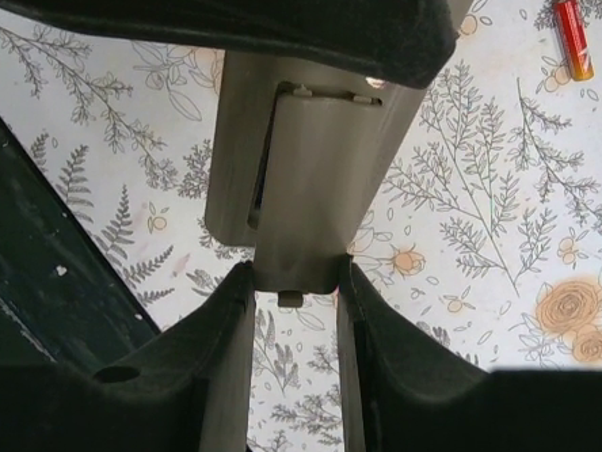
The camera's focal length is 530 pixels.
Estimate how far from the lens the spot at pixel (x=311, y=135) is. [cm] 12.8 cm
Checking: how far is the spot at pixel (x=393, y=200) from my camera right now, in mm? 301 mm
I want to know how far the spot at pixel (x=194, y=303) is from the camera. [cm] 32.1 cm
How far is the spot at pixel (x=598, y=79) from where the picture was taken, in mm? 280 mm
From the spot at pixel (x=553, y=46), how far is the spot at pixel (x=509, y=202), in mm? 88 mm
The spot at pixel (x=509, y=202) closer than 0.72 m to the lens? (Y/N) Y
